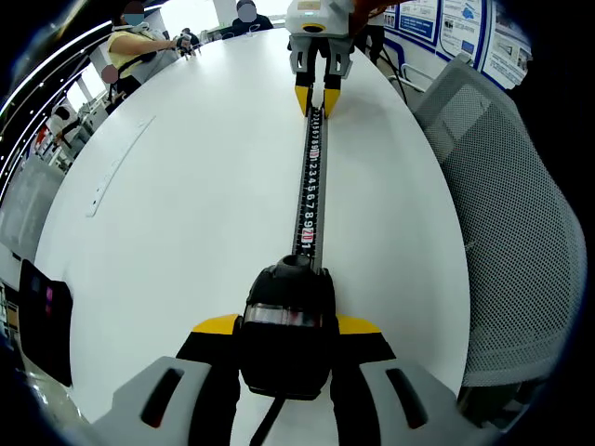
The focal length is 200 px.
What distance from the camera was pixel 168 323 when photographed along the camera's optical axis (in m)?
0.162

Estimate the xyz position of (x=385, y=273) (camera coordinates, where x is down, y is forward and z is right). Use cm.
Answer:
(4.5, 16.9, 8.8)

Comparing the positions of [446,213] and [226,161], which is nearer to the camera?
[446,213]

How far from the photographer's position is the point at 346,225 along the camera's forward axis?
19.3cm

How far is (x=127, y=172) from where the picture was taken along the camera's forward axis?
26.8 cm

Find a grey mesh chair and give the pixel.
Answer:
[508, 194]

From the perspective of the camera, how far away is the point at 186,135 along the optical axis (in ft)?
0.941

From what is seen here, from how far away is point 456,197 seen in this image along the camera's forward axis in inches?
8.11

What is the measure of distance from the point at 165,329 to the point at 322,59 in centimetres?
68.2

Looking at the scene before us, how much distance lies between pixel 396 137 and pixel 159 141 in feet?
1.377

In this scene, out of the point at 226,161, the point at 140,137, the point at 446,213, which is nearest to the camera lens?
the point at 446,213

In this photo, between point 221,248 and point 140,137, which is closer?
point 221,248

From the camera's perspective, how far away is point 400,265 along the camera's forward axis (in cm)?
17.0

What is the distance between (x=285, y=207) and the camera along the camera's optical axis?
0.207 m

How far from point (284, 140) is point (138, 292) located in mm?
276

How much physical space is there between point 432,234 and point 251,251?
0.649ft

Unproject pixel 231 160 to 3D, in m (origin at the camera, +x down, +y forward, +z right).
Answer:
(-0.089, 0.245, -0.083)

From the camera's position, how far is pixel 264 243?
193 millimetres
